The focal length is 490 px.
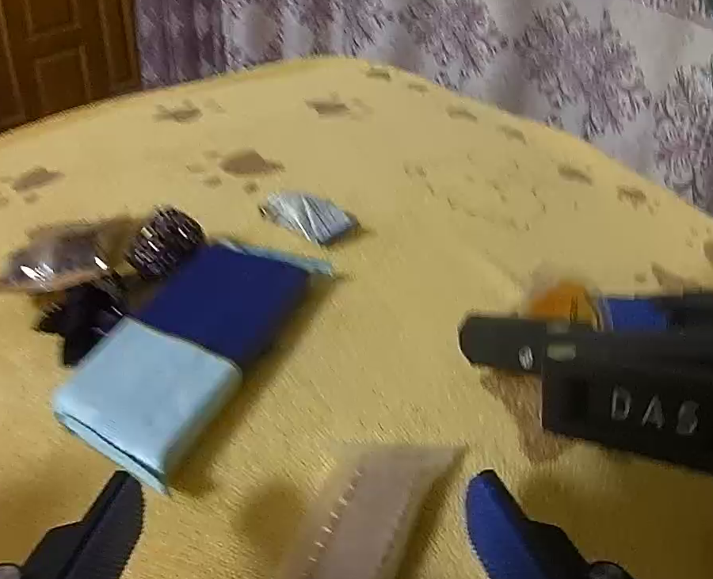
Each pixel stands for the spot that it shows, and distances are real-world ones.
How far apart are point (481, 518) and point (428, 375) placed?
8.8 centimetres

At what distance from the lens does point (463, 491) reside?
0.148 meters

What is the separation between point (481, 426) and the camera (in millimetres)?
169

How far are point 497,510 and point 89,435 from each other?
0.127 meters

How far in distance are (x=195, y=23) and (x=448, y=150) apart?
3.661 ft

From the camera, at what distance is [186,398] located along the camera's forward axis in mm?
150

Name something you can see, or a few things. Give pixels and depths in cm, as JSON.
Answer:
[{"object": "small silver-blue packet", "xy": [310, 217], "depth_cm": 24.9}, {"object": "cup", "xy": [568, 300], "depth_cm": 16.2}, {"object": "pale translucent snack packet", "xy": [354, 560], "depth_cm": 12.6}, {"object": "silver pouch", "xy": [53, 263], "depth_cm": 19.3}]

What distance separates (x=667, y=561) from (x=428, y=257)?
18.0 cm

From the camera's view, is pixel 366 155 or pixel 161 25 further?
pixel 161 25

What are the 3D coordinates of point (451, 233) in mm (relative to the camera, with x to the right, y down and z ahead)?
(54, -32, 270)

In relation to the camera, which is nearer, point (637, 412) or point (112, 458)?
point (637, 412)

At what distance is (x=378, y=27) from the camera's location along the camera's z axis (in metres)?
0.657

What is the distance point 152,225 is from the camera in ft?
0.696

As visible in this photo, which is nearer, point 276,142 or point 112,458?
point 112,458

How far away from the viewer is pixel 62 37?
1.230 meters

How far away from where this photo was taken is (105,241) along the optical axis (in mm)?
214

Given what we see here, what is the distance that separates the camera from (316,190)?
0.296 meters

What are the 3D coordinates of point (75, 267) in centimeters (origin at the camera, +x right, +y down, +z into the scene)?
(-12.4, -1.3, 19.3)
